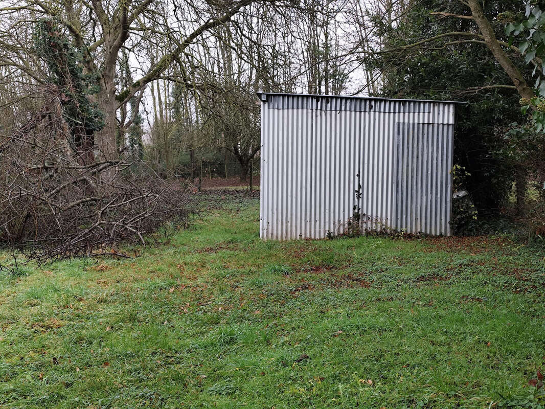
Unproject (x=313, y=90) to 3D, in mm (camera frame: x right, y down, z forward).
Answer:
(1302, -3643, 12883)

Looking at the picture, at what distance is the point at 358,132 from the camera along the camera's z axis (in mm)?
8938

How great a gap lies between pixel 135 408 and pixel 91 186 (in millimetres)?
6933

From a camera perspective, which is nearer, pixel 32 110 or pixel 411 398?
pixel 411 398

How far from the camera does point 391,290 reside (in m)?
5.14

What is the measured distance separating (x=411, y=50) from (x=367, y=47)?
4.63ft

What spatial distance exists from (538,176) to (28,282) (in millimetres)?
8615

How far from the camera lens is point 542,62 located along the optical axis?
8.48ft

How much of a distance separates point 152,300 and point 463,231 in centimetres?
708

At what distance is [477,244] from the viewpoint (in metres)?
7.85

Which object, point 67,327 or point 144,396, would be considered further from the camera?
point 67,327

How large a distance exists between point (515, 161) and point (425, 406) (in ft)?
22.7

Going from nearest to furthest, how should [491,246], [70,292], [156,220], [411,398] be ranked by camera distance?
[411,398], [70,292], [491,246], [156,220]

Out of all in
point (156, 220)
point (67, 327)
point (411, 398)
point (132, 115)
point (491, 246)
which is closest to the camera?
point (411, 398)

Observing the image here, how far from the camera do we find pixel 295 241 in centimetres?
865

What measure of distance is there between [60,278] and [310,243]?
15.1 ft

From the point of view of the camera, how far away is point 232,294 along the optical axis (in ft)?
17.1

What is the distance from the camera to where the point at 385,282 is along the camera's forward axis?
5484 millimetres

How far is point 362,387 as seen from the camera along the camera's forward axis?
299 cm

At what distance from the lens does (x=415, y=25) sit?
10.5 m

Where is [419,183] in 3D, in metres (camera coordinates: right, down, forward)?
(3.29, -0.46, 9.01)

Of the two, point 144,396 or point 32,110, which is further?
point 32,110

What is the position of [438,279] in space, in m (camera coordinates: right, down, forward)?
(2.29, 1.03, 5.54)
